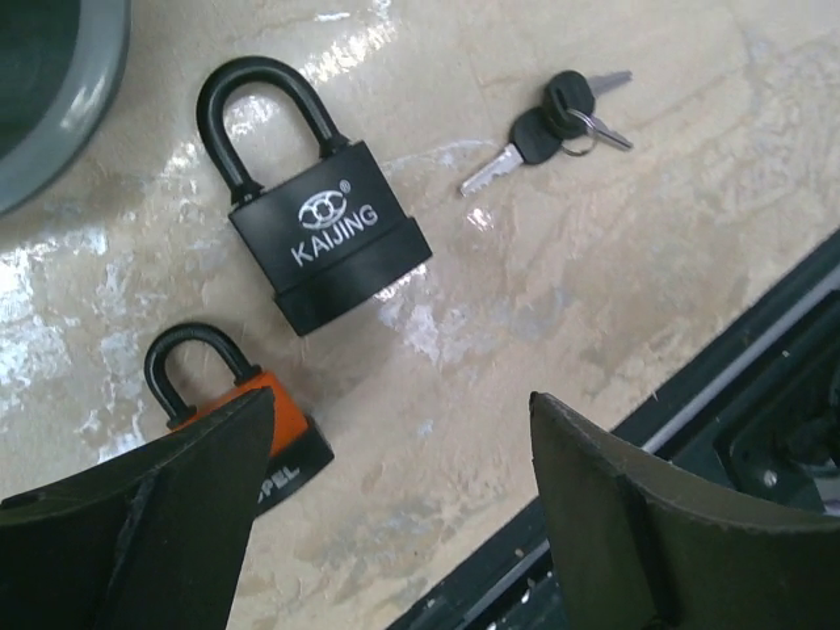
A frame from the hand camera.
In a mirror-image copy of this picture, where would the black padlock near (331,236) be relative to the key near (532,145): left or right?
right
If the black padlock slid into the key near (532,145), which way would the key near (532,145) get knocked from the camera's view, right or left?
right
